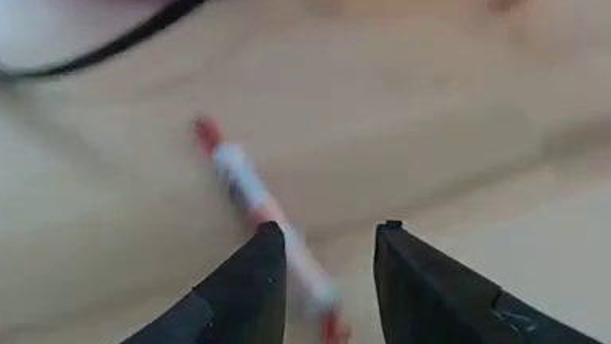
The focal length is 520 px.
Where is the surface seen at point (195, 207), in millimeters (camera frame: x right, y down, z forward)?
(-37, 12, 173)

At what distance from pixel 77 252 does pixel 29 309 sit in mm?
21

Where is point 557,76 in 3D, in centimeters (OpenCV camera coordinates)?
(10.0, -3.8, 20.9)

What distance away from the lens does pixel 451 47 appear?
0.209m

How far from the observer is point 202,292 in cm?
7.5

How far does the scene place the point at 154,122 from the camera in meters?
0.183

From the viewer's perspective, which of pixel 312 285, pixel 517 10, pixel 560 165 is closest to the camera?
pixel 312 285

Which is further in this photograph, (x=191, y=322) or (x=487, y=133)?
(x=487, y=133)

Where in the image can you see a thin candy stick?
[269,218]

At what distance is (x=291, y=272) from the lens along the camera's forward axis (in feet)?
0.552

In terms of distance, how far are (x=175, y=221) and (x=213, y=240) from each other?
0.57 inches

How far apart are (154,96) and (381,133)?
3.31 inches

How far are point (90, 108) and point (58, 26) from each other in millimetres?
39

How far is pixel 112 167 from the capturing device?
0.574 ft

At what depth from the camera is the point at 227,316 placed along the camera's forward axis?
0.068m

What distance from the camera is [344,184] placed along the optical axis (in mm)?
182

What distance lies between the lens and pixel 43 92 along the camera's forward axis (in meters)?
0.184

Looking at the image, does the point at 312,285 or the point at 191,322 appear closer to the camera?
the point at 191,322
